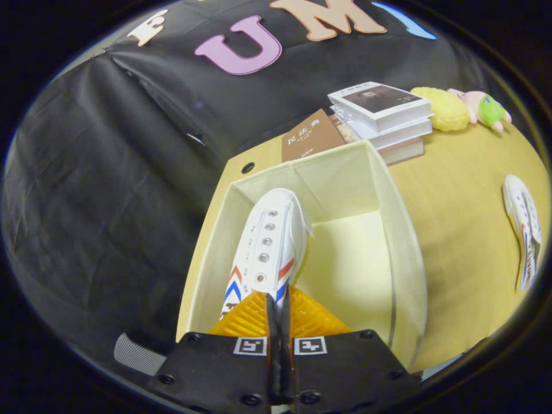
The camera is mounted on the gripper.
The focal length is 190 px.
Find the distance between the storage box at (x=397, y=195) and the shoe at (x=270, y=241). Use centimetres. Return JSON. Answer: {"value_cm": 10.9}
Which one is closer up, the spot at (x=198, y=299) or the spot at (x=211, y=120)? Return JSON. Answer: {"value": "spot at (x=198, y=299)"}
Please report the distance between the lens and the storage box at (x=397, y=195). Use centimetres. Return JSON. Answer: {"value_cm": 12.4}
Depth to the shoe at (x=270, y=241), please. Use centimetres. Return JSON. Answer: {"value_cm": 14.9}
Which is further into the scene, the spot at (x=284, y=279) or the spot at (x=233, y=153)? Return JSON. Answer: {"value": "spot at (x=233, y=153)"}
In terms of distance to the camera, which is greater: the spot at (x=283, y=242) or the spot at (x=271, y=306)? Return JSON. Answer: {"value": "spot at (x=283, y=242)"}
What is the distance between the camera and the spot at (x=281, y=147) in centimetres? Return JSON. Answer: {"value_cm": 59.1}
